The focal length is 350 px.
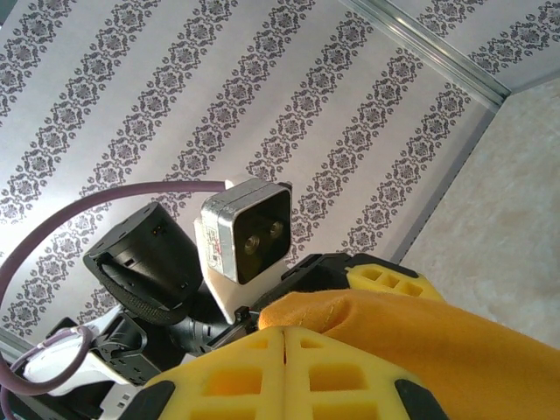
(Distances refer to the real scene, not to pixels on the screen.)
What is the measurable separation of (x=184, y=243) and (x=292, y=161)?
0.538 m

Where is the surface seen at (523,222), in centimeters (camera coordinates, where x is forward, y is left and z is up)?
(45.2, -32.3, -1.2)

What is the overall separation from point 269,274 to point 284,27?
0.678 meters

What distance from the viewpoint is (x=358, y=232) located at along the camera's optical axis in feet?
2.527

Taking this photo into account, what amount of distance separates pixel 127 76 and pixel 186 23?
0.547 ft

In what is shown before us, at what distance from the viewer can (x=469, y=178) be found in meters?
0.641

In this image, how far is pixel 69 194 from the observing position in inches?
28.61

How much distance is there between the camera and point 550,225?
0.410 meters

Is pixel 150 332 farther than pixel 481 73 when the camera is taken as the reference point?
No

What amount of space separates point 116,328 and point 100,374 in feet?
0.280

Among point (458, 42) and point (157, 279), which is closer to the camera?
point (157, 279)

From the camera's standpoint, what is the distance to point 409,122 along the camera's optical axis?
757 mm

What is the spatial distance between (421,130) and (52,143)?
0.792 meters

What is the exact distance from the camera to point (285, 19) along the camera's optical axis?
0.723m

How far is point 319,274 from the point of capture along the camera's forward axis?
20.9 centimetres

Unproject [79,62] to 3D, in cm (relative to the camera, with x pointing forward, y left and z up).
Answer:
(70.3, 41.5, 31.2)

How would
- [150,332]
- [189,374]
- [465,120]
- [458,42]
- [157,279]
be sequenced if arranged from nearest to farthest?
1. [189,374]
2. [157,279]
3. [150,332]
4. [458,42]
5. [465,120]

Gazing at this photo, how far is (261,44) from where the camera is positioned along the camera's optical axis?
0.725 m

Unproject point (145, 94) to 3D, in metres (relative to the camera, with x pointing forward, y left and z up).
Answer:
(0.719, 0.283, 0.249)

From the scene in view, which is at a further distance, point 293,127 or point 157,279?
point 293,127

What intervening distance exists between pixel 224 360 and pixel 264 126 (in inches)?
27.75

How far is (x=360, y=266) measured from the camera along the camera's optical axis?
201 millimetres

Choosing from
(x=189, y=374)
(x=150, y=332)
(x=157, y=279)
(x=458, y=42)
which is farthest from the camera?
(x=458, y=42)
